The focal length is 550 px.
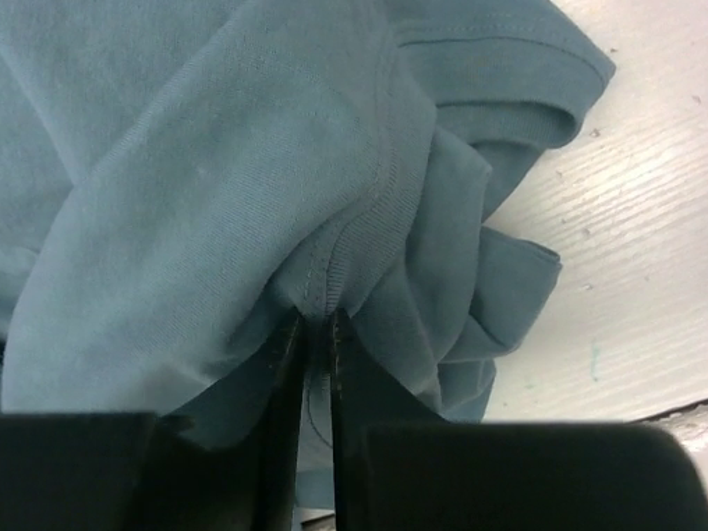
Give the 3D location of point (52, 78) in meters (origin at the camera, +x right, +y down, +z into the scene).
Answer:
(-0.073, -0.045, 0.129)

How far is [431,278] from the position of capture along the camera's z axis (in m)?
0.162

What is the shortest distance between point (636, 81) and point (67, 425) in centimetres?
21.0

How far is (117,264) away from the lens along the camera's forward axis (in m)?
0.136

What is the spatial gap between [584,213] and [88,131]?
168mm

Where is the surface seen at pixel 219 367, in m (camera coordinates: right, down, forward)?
(-0.034, 0.026, 0.138)

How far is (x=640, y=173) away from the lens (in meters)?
0.197

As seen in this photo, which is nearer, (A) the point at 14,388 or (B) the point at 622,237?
(A) the point at 14,388

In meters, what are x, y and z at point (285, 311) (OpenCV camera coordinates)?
(-0.018, 0.012, 0.143)

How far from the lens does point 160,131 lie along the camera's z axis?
126 millimetres

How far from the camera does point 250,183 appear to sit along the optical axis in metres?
0.128

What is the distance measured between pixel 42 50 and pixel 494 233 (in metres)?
0.131

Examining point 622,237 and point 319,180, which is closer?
point 319,180

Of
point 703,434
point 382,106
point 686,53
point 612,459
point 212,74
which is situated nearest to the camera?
point 612,459

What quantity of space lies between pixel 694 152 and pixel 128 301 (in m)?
0.192

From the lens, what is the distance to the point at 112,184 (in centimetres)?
12.9

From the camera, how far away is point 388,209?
146 mm

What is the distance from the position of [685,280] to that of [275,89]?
166 mm

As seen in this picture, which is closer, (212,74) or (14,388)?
(212,74)

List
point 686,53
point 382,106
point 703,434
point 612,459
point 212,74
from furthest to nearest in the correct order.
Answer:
point 703,434
point 686,53
point 382,106
point 212,74
point 612,459

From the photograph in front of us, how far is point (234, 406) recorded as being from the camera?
85 millimetres

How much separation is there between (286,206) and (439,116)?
7.4 cm

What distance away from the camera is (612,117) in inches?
7.66
